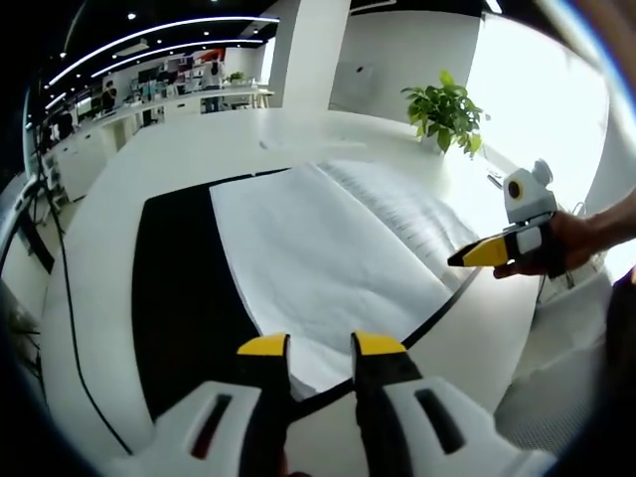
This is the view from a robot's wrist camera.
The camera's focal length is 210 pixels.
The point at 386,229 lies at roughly 249 millimeters from the camera.
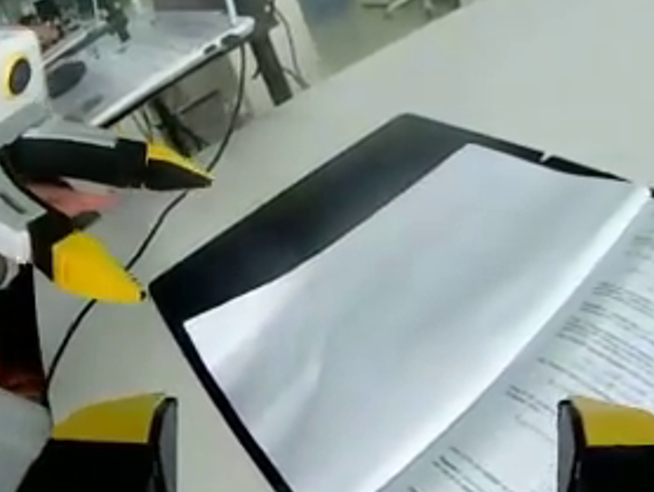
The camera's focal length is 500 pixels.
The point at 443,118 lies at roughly 481 millimeters from the camera.
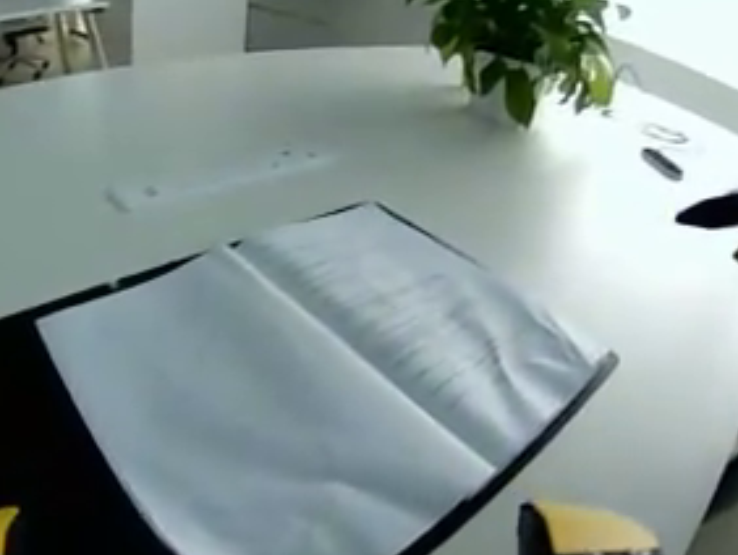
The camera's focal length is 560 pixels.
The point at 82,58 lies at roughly 2990 millimeters from the camera.
